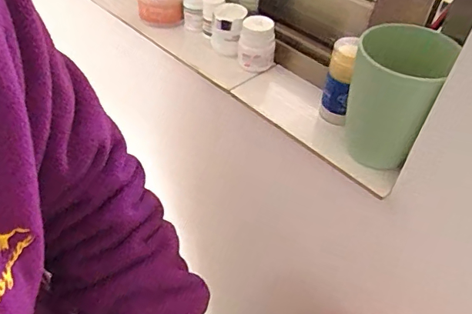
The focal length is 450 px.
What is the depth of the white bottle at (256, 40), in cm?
48.8
